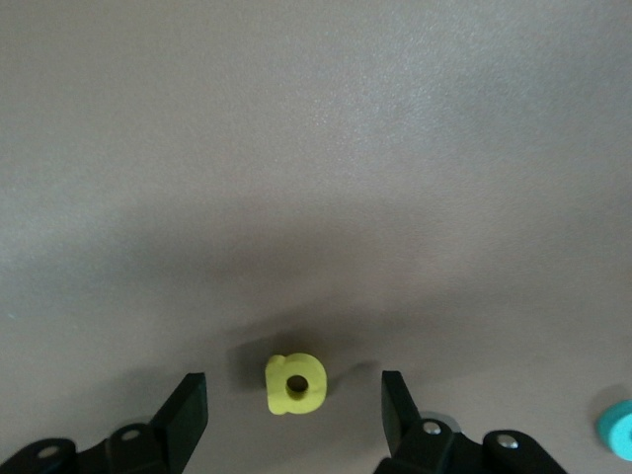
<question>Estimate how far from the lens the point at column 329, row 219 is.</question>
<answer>15.5 cm</answer>
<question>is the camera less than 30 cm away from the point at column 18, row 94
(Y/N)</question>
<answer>Y</answer>
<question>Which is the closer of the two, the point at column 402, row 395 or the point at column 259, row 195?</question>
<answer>the point at column 402, row 395</answer>
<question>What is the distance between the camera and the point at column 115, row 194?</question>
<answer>15.2 cm</answer>
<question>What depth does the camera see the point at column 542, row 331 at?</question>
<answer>16.5 cm</answer>
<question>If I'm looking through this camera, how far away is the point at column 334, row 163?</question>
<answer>15.1 cm</answer>
